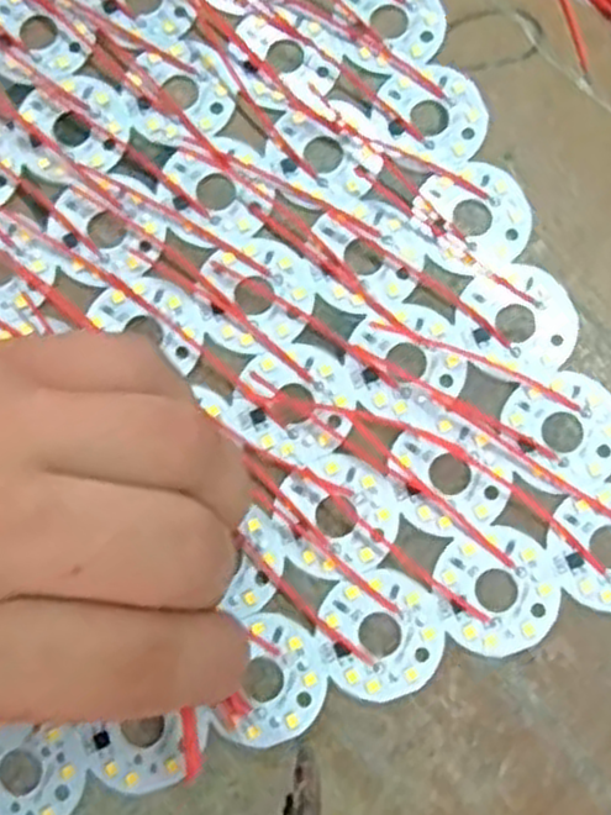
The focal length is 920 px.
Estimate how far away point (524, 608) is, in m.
0.224
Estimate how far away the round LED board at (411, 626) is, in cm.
22.5
